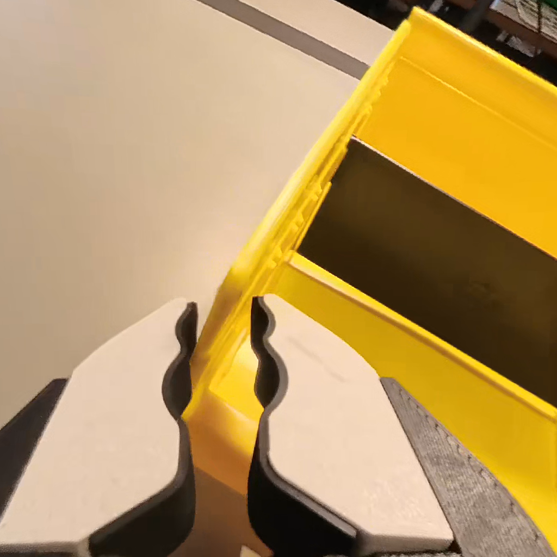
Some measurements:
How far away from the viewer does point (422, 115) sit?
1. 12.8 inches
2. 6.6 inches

1

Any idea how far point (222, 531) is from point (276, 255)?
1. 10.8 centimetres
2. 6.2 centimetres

1

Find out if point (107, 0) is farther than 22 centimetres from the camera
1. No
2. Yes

2

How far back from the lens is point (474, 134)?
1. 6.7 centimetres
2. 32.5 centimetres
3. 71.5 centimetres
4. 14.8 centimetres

2

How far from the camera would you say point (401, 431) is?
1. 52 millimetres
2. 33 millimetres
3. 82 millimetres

3

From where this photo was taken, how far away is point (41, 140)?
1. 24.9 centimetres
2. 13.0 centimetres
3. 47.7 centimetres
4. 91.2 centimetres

1

